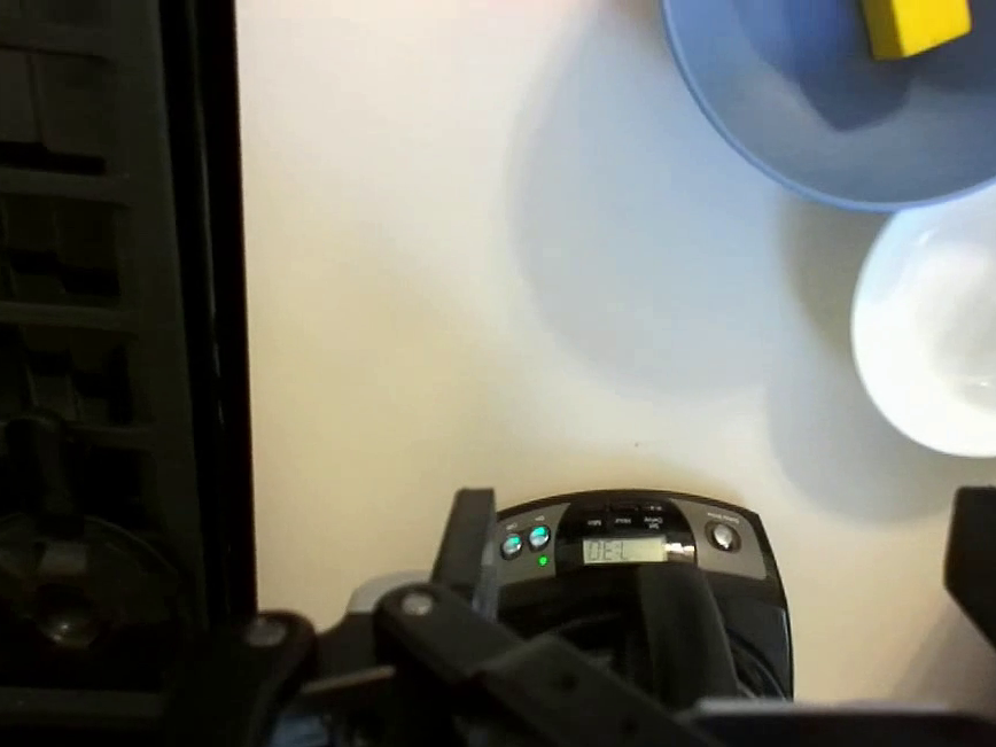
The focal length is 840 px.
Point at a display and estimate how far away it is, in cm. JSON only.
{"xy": [604, 552], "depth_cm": 37.2}
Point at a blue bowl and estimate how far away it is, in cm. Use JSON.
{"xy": [885, 135], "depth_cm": 33.8}
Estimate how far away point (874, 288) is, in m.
0.350
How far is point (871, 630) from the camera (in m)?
0.444
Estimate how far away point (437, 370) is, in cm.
37.8
